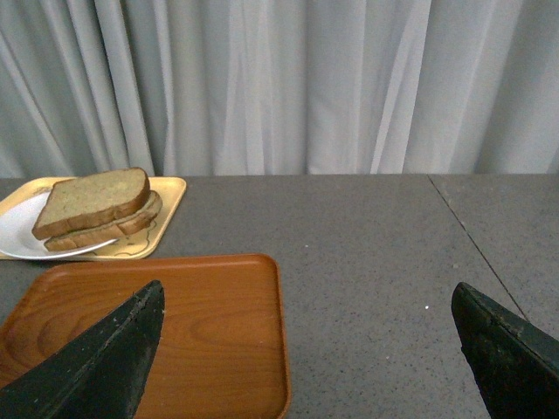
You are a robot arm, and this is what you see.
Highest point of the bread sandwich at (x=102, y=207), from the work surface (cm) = 8.5
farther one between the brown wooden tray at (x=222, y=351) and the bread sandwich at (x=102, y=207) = bread sandwich
